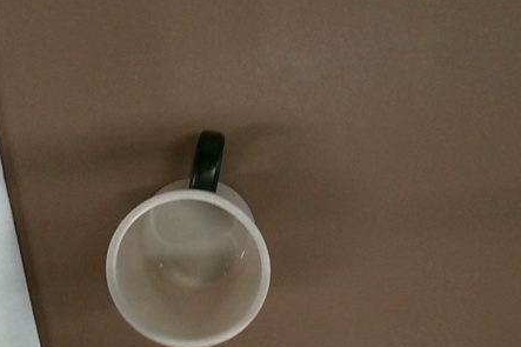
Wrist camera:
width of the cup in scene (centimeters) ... 9.2
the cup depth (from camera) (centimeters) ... 35.0
